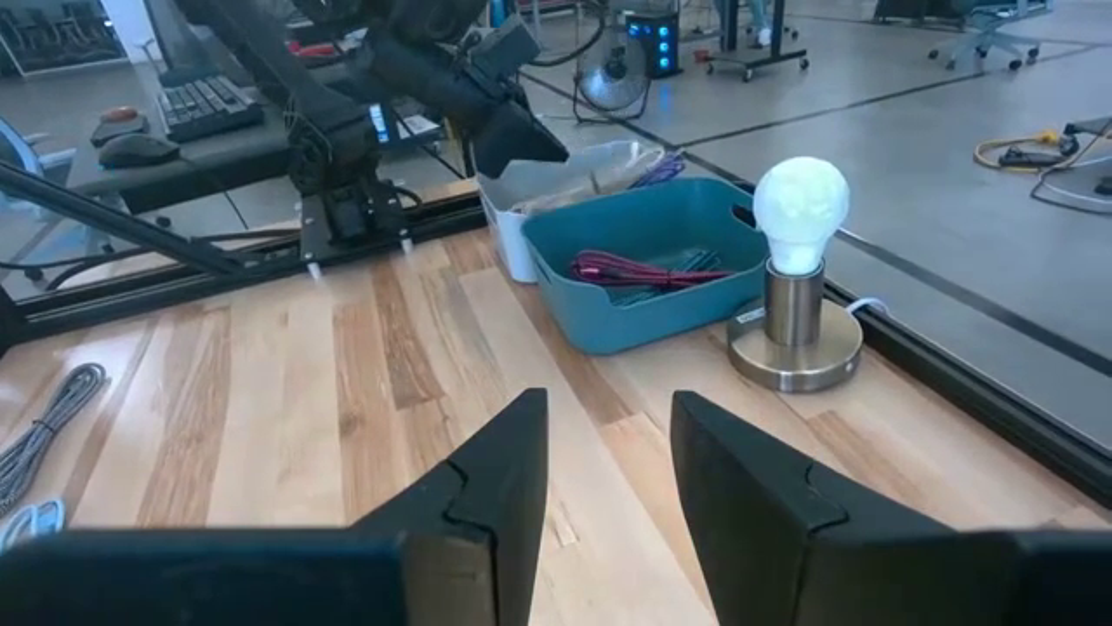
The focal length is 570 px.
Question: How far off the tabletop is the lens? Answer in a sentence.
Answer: It's 0.290 metres up.

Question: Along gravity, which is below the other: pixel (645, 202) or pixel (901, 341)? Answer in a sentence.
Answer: It's pixel (901, 341).

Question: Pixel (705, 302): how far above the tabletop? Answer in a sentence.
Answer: It's 0.032 metres up.

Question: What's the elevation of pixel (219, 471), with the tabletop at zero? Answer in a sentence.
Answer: Its height is 0.000 metres.

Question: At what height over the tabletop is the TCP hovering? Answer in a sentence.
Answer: The drop is 0.212 metres.

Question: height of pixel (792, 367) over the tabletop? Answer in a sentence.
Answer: Its height is 0.019 metres.

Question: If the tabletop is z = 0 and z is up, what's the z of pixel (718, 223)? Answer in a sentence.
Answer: It's 0.044 metres up.

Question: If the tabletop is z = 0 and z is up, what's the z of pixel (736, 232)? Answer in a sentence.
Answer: Its height is 0.044 metres.

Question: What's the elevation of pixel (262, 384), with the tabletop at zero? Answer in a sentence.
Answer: It's 0.000 metres up.

